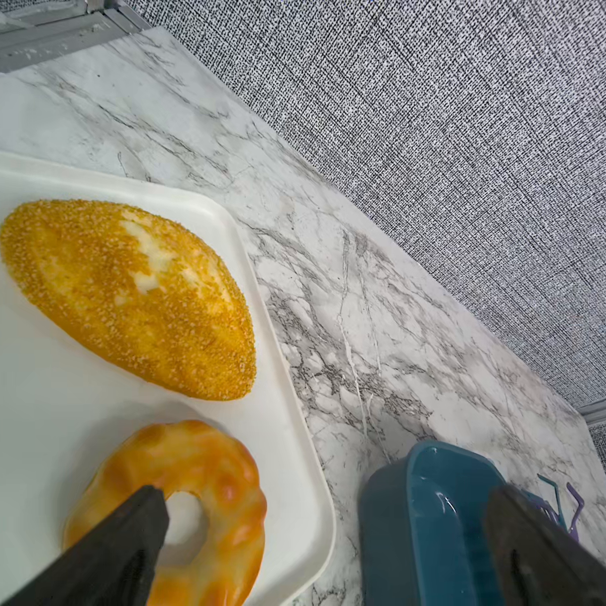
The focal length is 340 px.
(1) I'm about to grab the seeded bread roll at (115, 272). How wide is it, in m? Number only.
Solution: 0.087
